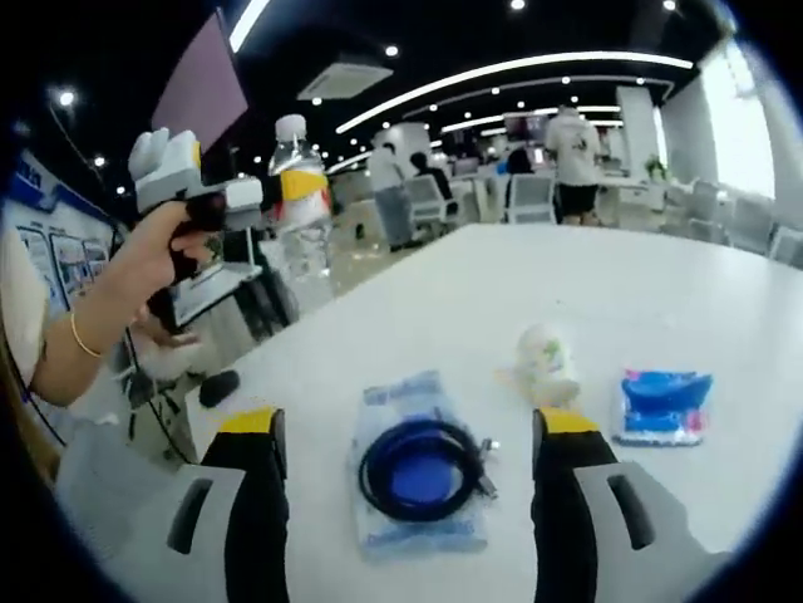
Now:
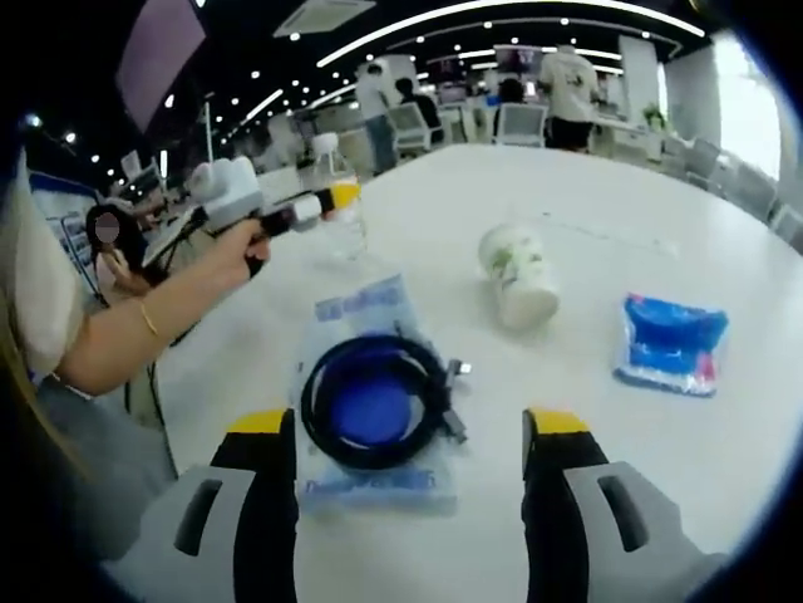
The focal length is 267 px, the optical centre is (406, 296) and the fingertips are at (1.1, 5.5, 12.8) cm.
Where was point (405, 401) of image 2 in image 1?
[447, 471]
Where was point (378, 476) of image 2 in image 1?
[426, 528]
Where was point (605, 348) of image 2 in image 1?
[606, 419]
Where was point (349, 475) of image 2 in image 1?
[402, 528]
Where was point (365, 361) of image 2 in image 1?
[413, 441]
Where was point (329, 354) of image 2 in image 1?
[382, 436]
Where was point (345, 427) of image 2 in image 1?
[398, 492]
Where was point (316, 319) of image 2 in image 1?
[365, 404]
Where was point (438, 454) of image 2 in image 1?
[475, 509]
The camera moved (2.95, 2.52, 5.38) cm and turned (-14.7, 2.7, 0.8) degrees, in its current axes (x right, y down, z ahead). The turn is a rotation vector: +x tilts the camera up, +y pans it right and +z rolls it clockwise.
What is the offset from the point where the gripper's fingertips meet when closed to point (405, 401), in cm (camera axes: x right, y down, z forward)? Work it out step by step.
Match in image 1: (447, 471)
Lens distortion: too large to triangulate
Depth by eye ≈ 18.6 cm
Right of the camera ≈ -0.1 cm
Down from the camera ≈ 7.7 cm
From the fingertips = (right, down, depth) − fingertips = (-0.1, 7.7, 18.6) − (1.1, 5.5, 12.8) = (-1.2, 2.2, 5.8) cm
Between the fingers? no
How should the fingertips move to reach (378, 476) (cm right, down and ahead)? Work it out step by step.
Match in image 1: (426, 528)
Lens distortion: too large to triangulate
Depth by eye ≈ 14.2 cm
Right of the camera ≈ -1.8 cm
Down from the camera ≈ 11.5 cm
From the fingertips = (right, down, depth) − fingertips = (-1.8, 11.5, 14.2) − (1.1, 5.5, 12.8) = (-2.9, 6.0, 1.4) cm
Between the fingers? no
